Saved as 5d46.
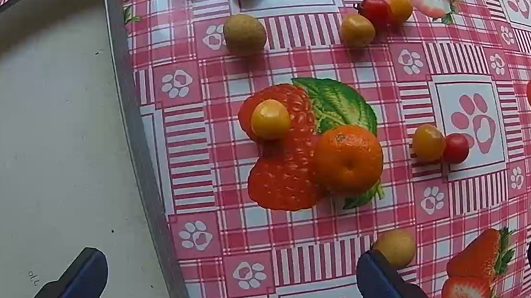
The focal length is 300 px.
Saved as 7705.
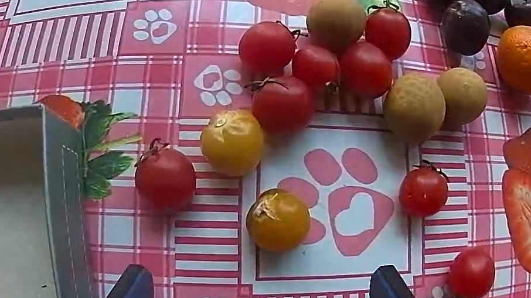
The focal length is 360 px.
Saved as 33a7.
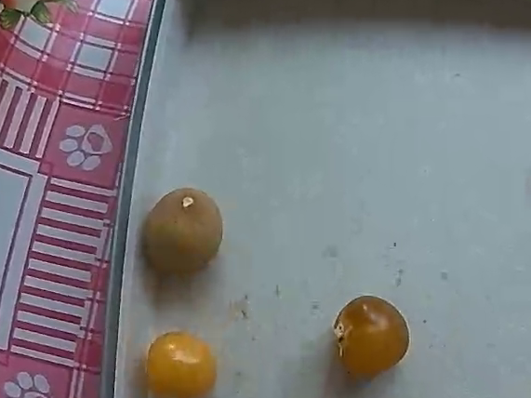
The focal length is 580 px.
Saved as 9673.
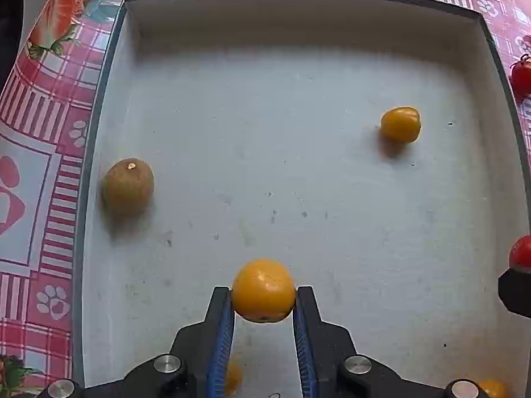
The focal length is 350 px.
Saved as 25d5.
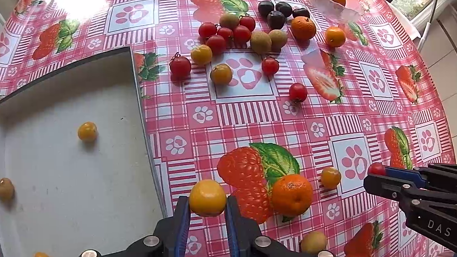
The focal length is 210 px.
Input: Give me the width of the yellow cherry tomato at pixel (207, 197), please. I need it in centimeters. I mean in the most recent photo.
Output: 2.1cm
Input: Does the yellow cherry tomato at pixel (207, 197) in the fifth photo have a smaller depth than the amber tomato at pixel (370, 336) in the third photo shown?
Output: yep
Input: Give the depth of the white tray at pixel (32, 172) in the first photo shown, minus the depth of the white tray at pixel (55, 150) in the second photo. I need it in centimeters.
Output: 7.9cm
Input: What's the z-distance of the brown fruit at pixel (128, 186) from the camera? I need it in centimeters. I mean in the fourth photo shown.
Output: 15.2cm
